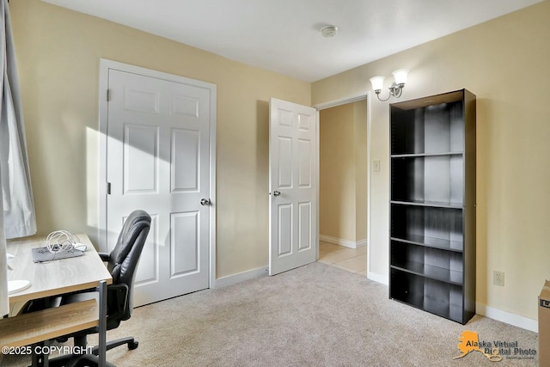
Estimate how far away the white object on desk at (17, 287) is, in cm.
121.0
